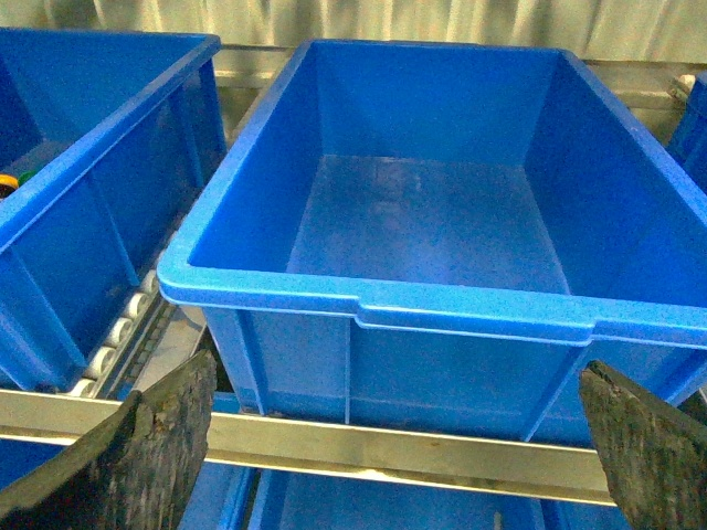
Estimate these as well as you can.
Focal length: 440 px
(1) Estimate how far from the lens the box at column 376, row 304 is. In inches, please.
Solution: 8.7 in
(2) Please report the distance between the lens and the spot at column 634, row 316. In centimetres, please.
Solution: 21.9 cm
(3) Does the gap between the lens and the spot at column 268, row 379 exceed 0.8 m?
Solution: no
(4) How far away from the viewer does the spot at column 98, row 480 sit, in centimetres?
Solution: 6.3 cm
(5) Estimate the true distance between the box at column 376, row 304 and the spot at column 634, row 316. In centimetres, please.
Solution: 13.0 cm
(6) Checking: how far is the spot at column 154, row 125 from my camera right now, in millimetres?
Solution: 470 mm
